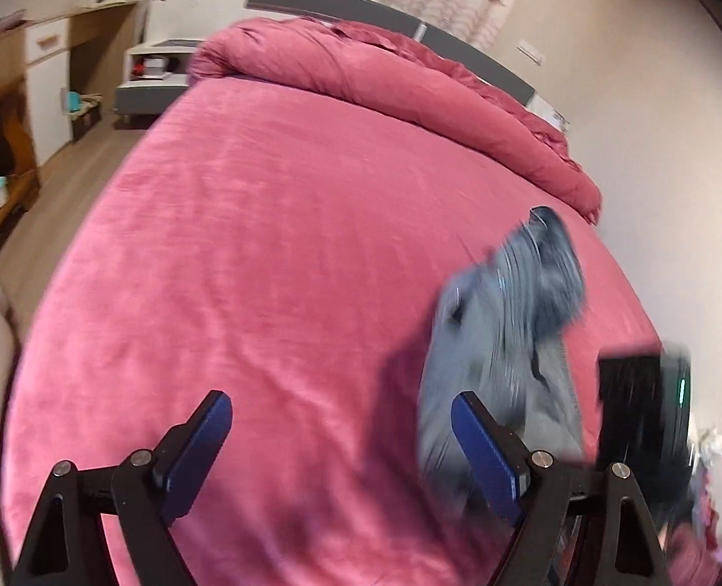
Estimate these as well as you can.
Depth of point (x=241, y=477) from the viewer?
Answer:
About 18.7 cm.
distance camera point (x=381, y=170)
Answer:
Approximately 53.5 cm.
Which is the closer of the two, point (x=511, y=65) or point (x=104, y=389)?
Answer:
Point (x=104, y=389) is closest.
Where along the depth axis is point (x=341, y=374), counting from the camera?
Answer:
I'd say 28.0 cm.
Tell me the distance between the camera and point (x=355, y=121).
Answer:
I'd estimate 65.9 cm.
I want to know how far point (x=409, y=458) is from the camera.
Answer:
Approximately 25.0 cm.
Tell me how far it is between point (x=104, y=389) and point (x=381, y=170).
Answer:
That's roughly 52.7 cm.
